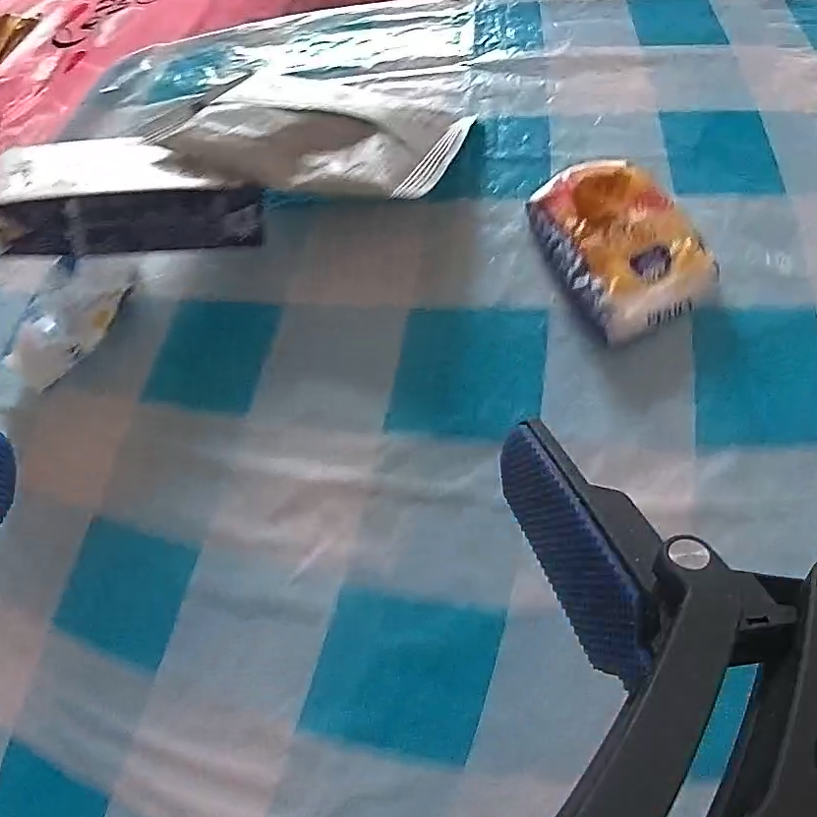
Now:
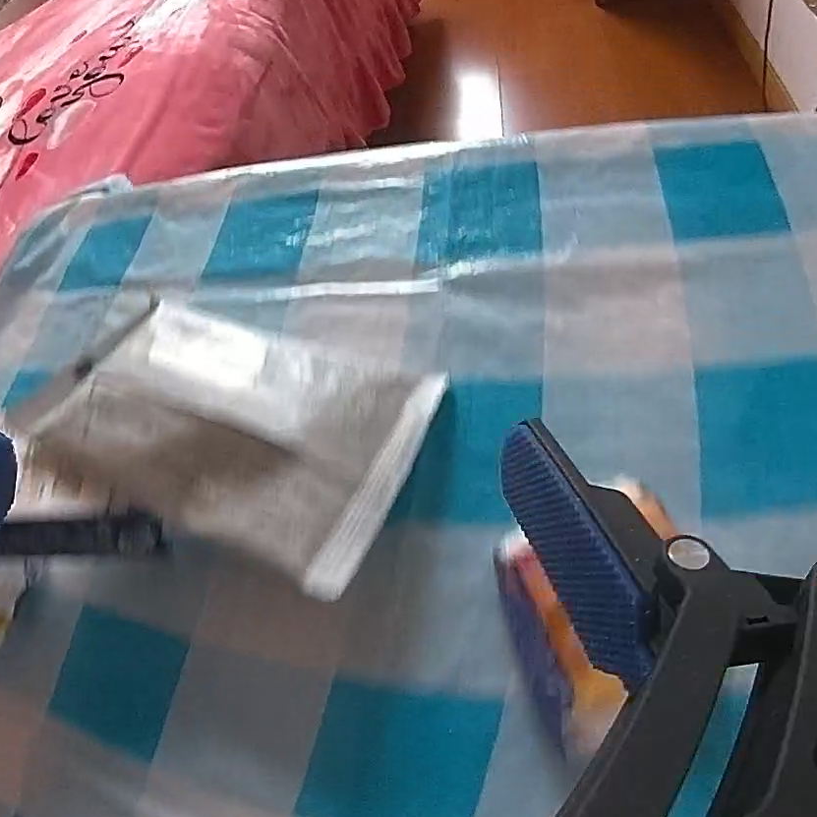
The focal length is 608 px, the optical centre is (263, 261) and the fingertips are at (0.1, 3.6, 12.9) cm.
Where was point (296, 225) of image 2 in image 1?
[354, 41]
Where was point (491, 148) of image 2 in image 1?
out of view
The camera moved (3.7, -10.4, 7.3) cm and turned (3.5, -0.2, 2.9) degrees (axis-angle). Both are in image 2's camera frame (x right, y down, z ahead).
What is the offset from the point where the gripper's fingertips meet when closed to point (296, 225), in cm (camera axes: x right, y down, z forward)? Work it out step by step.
Match in image 1: (354, 41)
Lens distortion: too large to triangulate
Depth ≈ 30.7 cm
Right of the camera = (x - centre x) · depth / focal length = (296 - 263) · 30.7 / 608 = 1.7 cm
Down from the camera = (y - centre y) · depth / focal length = (225 - 261) · 30.7 / 608 = -1.8 cm
Offset = (right, down, depth) - fingertips = (1.7, -1.8, 30.7) - (0.1, 3.6, 12.9) = (1.6, -5.4, 17.8) cm
Is that point where the fingertips would close? no
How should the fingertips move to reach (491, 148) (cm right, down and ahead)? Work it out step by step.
Match in image 1: out of view, so can't triangulate
Depth ≈ 27.9 cm
Right of the camera ≈ 11.2 cm
Down from the camera ≈ -5.5 cm
Offset = (right, down, depth) - fingertips = (11.2, -5.5, 27.9) - (0.1, 3.6, 12.9) = (11.1, -9.1, 15.0) cm
Is that point where the fingertips would close? no
